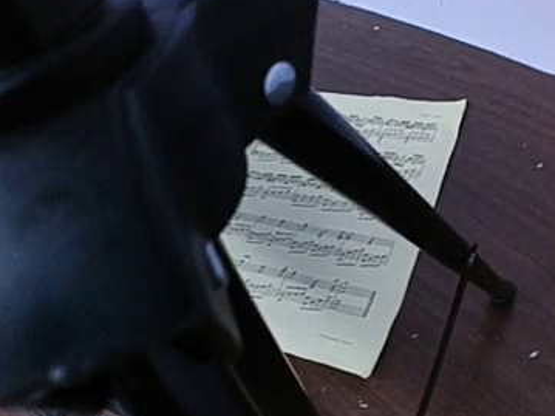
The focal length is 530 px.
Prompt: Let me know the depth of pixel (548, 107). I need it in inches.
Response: approx. 18in

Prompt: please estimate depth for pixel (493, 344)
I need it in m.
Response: approx. 0.31m

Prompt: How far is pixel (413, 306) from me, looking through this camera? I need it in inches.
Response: approx. 14in

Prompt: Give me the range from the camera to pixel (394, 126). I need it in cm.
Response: approx. 48cm

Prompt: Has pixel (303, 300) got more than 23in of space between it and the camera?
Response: no

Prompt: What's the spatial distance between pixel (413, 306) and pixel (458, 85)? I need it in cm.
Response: approx. 27cm

